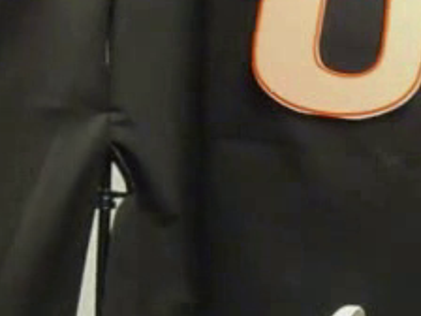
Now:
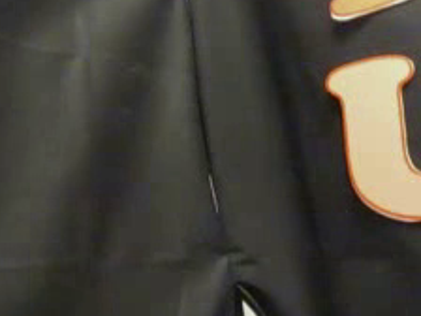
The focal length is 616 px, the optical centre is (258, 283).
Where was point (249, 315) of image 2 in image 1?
[116, 177]
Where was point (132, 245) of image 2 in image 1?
[10, 92]
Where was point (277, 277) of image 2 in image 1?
[152, 145]
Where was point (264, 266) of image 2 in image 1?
[141, 131]
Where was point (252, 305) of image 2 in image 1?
[122, 168]
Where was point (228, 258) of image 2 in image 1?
[106, 117]
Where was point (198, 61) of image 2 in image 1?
out of view
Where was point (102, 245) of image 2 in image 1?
out of view
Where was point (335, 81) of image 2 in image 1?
out of view
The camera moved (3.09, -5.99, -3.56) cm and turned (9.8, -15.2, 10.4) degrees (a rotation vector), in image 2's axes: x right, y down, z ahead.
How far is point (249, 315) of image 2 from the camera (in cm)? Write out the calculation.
In image 1: (116, 177)
Lens distortion: too large to triangulate
Estimated depth: about 131.8 cm
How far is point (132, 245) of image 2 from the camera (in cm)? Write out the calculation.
In image 1: (10, 92)
Lens distortion: too large to triangulate
Estimated depth: about 107.4 cm
